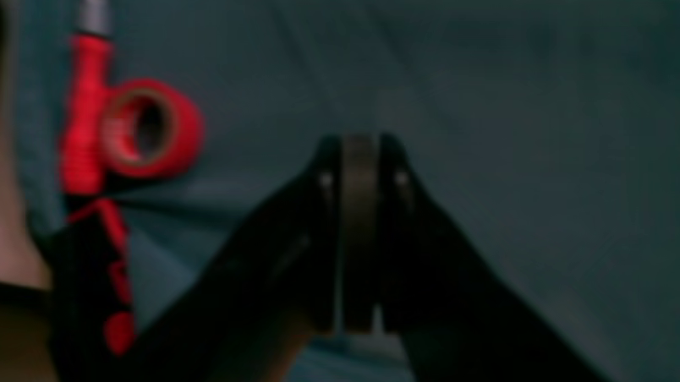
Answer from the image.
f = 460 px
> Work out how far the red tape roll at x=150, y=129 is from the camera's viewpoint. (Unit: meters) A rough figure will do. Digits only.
0.24
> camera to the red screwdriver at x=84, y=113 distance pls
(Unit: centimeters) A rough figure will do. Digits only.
24
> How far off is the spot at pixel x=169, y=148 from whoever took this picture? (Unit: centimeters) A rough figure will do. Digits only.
22
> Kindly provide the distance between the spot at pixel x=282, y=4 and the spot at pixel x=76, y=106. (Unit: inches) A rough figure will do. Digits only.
5
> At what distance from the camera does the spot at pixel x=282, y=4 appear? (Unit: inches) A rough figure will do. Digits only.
9
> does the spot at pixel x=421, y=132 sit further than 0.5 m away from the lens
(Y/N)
N.
